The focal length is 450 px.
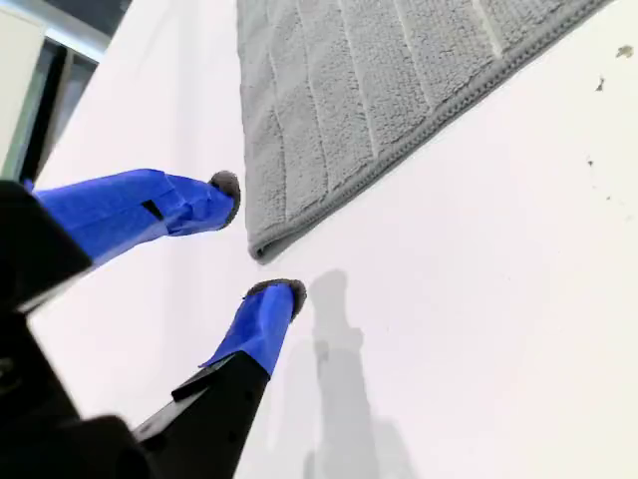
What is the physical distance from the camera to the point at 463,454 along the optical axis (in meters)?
0.123

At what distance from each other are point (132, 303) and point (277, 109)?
188 mm

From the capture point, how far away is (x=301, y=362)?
183 mm

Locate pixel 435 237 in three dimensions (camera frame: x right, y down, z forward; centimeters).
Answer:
(3.8, -0.1, 15.2)

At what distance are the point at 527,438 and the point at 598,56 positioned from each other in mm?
107

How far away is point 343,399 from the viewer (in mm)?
160

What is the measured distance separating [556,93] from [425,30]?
70 millimetres

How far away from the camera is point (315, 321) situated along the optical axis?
0.184 meters

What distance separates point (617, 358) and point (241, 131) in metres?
0.249

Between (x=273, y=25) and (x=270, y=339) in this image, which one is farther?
(x=273, y=25)

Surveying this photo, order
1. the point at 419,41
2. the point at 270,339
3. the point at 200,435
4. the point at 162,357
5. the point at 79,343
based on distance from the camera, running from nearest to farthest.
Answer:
the point at 200,435
the point at 270,339
the point at 419,41
the point at 162,357
the point at 79,343

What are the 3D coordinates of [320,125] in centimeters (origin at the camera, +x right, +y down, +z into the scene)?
(-0.1, -5.6, 22.3)

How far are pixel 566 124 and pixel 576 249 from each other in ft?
0.125

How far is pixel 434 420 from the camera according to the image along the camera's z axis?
0.132 metres

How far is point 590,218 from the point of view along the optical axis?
0.117 m

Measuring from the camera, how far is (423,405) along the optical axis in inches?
5.35

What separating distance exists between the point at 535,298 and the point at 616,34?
0.079 m

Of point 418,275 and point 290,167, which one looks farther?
point 290,167

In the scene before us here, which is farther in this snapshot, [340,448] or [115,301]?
[115,301]

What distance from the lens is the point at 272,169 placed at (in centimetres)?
24.3

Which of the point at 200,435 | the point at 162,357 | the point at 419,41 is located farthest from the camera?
the point at 162,357

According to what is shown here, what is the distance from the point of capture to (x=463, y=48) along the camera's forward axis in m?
0.165

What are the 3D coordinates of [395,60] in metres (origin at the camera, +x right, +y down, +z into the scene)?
(0.031, -0.076, 0.193)
